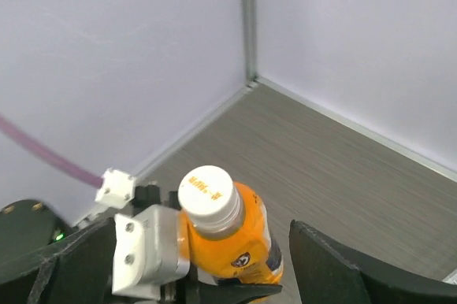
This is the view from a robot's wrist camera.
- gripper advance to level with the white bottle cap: 1.3 centimetres
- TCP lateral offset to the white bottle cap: 0.4 centimetres to the right
